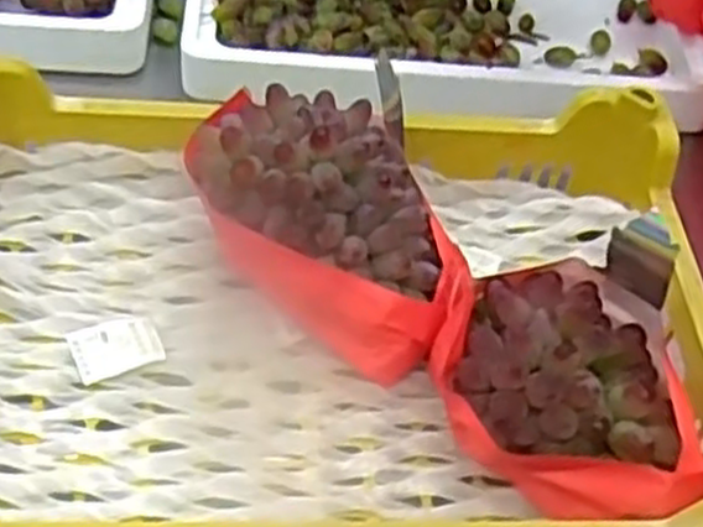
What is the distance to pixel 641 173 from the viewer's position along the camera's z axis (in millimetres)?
623

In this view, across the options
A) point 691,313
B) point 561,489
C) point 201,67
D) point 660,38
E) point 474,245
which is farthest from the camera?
point 660,38

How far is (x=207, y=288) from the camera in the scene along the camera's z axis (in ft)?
2.010

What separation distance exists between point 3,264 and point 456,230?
0.288m

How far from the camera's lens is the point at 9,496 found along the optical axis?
1.628 ft

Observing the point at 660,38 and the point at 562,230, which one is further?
the point at 660,38

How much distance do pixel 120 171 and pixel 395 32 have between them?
0.279 metres

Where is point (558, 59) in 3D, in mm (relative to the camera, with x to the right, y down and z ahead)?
(173, -170, 813)

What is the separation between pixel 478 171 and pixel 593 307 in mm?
193

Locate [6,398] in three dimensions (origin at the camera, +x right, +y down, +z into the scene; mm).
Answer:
(-191, 75, 539)

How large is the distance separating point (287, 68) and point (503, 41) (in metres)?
0.191

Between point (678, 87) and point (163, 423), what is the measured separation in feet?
1.623

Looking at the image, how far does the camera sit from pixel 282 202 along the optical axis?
0.549 metres

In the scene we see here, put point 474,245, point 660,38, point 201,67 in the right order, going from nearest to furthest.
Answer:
point 474,245 → point 201,67 → point 660,38

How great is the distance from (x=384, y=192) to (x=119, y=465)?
0.682ft

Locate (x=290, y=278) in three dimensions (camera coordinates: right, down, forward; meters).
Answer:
(-0.035, 0.009, 0.556)

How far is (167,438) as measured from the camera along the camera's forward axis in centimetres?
54.0

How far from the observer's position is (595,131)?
63.3 cm

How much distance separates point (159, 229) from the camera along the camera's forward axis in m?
0.632

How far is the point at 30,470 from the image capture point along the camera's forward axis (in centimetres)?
51.2

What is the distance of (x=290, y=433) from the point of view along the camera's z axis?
552 mm

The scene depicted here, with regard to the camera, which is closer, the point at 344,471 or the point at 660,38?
the point at 344,471
